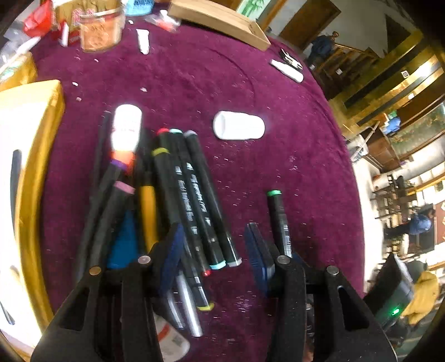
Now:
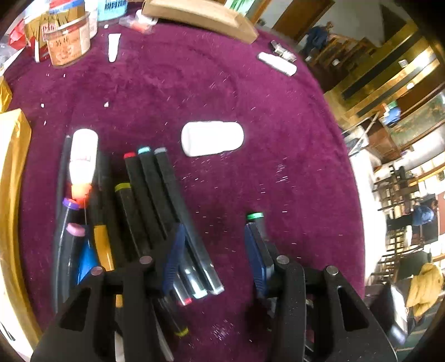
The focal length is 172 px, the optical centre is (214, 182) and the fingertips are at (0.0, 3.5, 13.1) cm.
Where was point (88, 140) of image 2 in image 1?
[132, 114]
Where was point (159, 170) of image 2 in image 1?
[189, 150]
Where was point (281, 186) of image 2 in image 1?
[293, 173]
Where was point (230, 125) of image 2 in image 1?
[254, 117]
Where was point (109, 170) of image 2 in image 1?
[150, 144]
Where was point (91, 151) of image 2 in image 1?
[135, 123]
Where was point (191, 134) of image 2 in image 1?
[226, 120]
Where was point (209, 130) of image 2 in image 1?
[239, 118]
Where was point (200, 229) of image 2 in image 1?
[228, 202]
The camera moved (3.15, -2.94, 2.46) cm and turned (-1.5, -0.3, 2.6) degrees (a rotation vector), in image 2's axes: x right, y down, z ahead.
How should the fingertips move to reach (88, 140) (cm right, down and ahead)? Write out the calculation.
In image 1: (132, 114)
Lens distortion: too large to triangulate
Depth ≈ 12.1 cm
Right of the camera ≈ -11.3 cm
Down from the camera ≈ -3.8 cm
From the fingertips = (right, down, depth) − fingertips = (-11.3, -3.8, 12.1) − (0.0, 3.5, 13.1) = (-11.3, -7.3, -1.0) cm
Between the fingers? no
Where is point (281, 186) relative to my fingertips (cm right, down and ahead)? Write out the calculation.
In image 1: (293, 173)
Lens distortion: small
With the camera's turn undone = (293, 173) rotated by (1.5, 0.3, -2.6) degrees = (294, 165)
Shift in y = 165 − 186 = -21 px
Pixels from centre = 165 − 182 = -17 px
Depth = (focal length × move down − pixels from centre × move ahead) ÷ shift = (172 × (-2.94) − (-17) × 2.46) ÷ (-21) = (-505.68 − (-41.82)) ÷ (-21) = -463.86 ÷ (-21) = 22.1 cm
Right of the camera ≈ 9.1 cm
Down from the camera ≈ 0.4 cm
From the fingertips = (right, down, depth) − fingertips = (9.1, 0.4, 22.1) − (0.0, 3.5, 13.1) = (9.1, -3.1, 9.0) cm
Between the fingers? no
